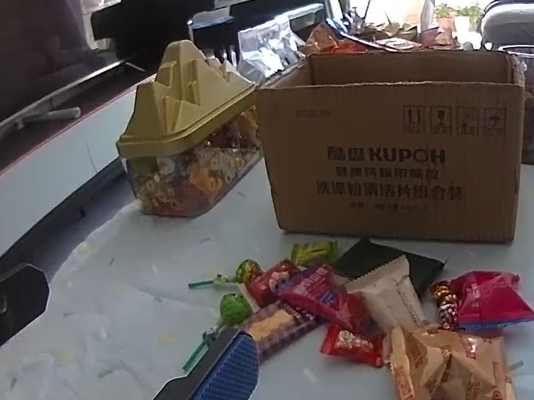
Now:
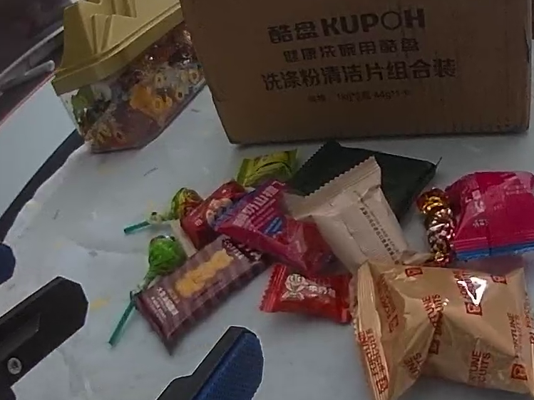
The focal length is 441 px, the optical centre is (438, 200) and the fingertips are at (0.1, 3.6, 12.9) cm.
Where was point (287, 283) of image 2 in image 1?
[340, 336]
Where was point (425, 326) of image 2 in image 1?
[440, 363]
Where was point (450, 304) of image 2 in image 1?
[456, 351]
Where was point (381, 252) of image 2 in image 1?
[408, 320]
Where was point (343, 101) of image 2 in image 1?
[377, 209]
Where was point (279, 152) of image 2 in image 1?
[323, 242]
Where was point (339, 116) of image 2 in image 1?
[373, 220]
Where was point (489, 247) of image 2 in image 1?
[481, 321]
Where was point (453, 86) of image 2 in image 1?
[459, 207]
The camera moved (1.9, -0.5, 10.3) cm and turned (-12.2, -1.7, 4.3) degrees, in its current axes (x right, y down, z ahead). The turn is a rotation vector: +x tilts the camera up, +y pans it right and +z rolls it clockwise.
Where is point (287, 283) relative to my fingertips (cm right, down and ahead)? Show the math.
Same point in image 1: (340, 336)
Lens distortion: small
Without the rotation = (340, 336) rotated by (12.2, 1.7, -4.3) degrees = (364, 244)
Shift in x = 364 − 287 = 77 px
Pixels from centre = 364 − 438 = -74 px
Depth = (focal length × move right − pixels from centre × move ahead) ÷ shift = (441 × 1.9 − (-74) × 10.3) ÷ 77 = (837.9 − (-762.2)) ÷ 77 = 1600.1 ÷ 77 = 20.8 cm
Right of the camera ≈ -7.5 cm
Down from the camera ≈ 4.2 cm
From the fingertips = (right, down, depth) − fingertips = (-7.5, 4.2, 20.8) − (0.1, 3.6, 12.9) = (-7.6, 0.6, 7.9) cm
Between the fingers? no
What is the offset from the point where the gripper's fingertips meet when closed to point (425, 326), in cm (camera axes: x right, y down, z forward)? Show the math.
Same point in image 1: (440, 363)
Lens distortion: too large to triangulate
Depth by eye ≈ 15.5 cm
Right of the camera ≈ -0.4 cm
Down from the camera ≈ 4.6 cm
From the fingertips = (right, down, depth) − fingertips = (-0.4, 4.6, 15.5) − (0.1, 3.6, 12.9) = (-0.5, 1.0, 2.6) cm
Between the fingers? no
